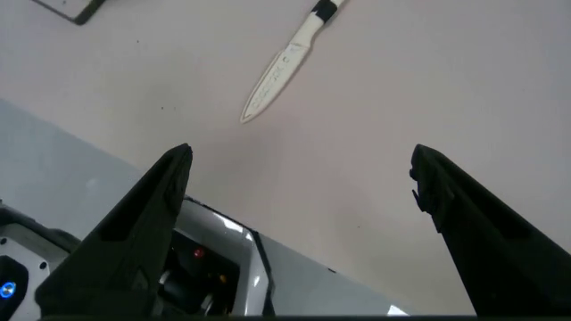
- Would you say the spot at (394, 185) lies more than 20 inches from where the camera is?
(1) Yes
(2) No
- 2
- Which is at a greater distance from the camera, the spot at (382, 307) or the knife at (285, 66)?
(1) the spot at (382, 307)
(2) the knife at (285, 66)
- 2
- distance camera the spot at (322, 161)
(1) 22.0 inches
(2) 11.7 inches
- 2
